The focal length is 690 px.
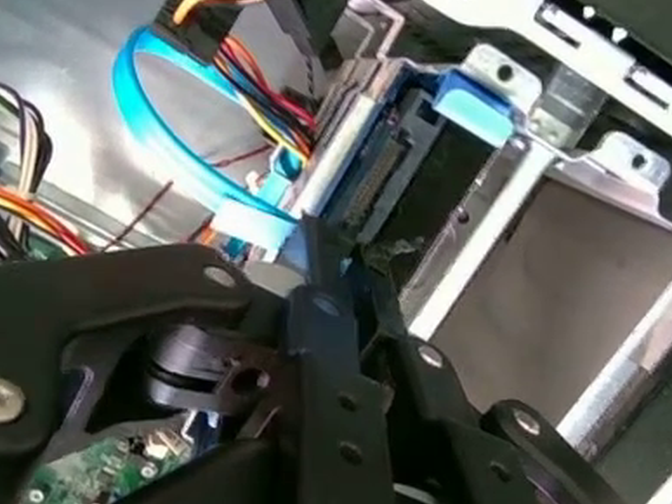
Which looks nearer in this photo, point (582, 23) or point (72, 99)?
point (582, 23)

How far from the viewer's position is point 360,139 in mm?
163

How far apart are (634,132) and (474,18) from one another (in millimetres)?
47

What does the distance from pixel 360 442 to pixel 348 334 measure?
30 mm

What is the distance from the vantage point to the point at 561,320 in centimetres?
22.9

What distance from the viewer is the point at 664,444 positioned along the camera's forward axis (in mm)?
158

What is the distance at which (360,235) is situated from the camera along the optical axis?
0.164m

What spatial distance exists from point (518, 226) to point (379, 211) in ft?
0.487

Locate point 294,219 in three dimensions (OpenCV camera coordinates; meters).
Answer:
(-0.010, -0.007, 0.156)

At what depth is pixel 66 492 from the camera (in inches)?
12.72

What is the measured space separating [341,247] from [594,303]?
0.101 metres

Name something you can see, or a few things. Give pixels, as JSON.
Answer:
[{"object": "light blue data cable", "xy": [146, 106]}]

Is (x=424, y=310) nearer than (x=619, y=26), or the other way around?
(x=619, y=26)

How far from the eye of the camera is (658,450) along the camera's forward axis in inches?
6.23

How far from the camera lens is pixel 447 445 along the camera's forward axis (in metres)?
0.096

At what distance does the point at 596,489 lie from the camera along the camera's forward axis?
0.347 feet

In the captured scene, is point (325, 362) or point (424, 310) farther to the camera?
point (424, 310)

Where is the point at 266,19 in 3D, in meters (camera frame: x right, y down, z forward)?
(-0.029, -0.096, 0.292)
